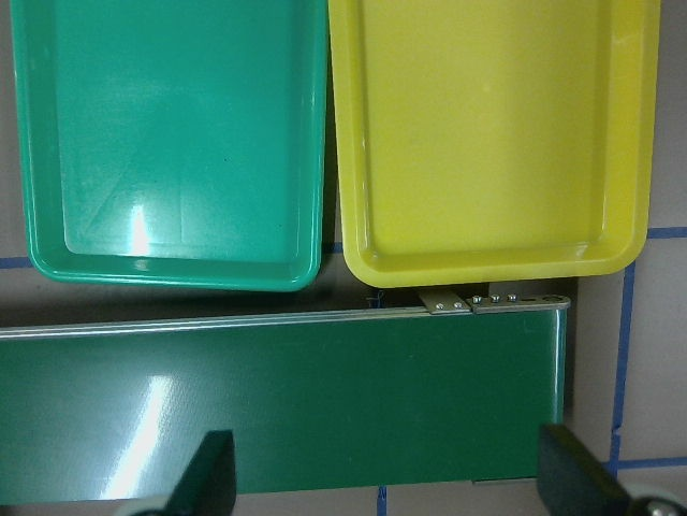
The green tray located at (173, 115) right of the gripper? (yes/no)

No.

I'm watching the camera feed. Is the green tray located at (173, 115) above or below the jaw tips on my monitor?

Above.

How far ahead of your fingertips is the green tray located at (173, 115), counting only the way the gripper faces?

~28.8 centimetres.

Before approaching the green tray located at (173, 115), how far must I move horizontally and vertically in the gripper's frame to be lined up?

Left by 16.1 centimetres, then up by 14.9 centimetres.

